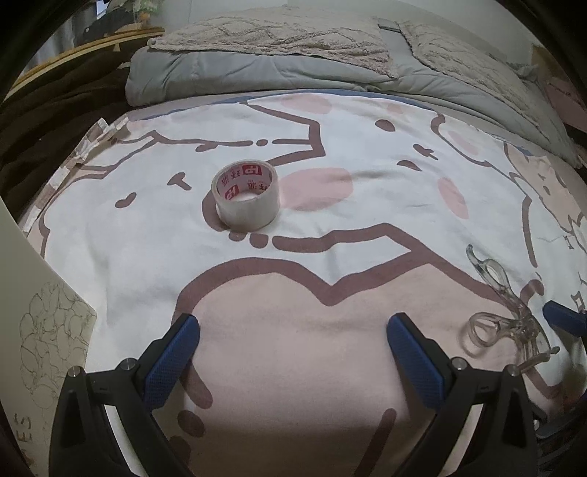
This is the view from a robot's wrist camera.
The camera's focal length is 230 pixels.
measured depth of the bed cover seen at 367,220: 14.2 cm.
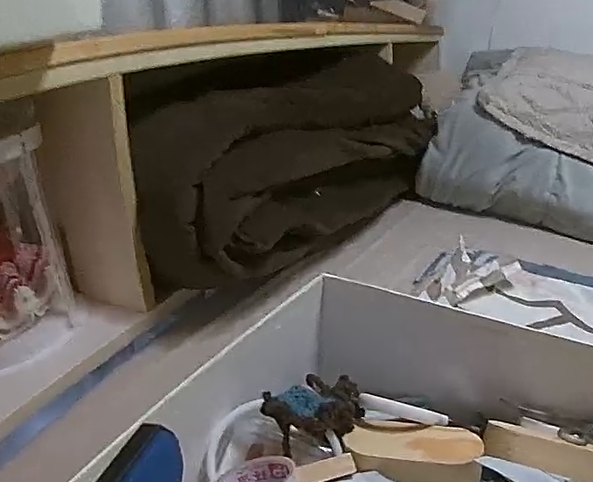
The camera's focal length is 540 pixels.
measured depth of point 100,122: 49.4 cm.
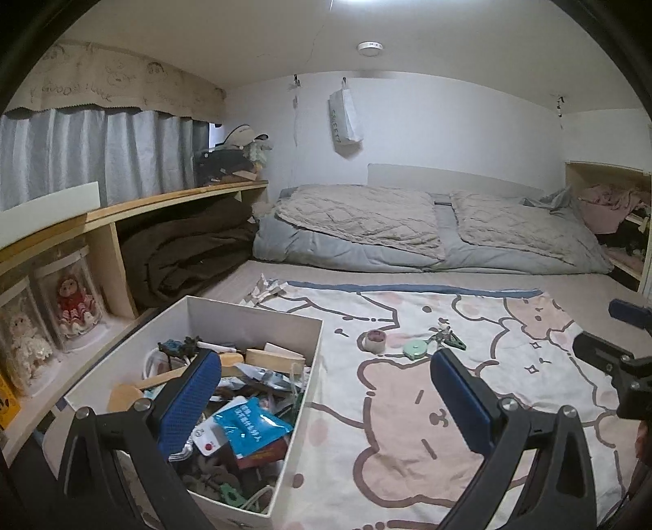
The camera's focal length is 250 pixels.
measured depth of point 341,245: 93.5 cm.
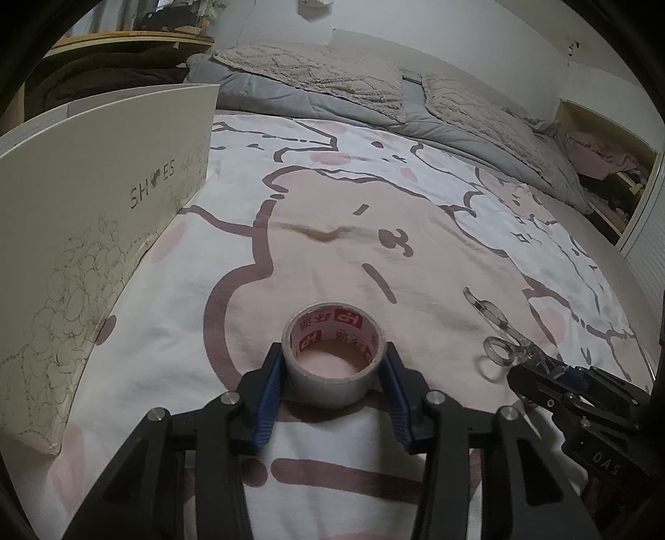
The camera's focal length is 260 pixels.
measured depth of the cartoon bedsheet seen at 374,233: 21.5 cm.
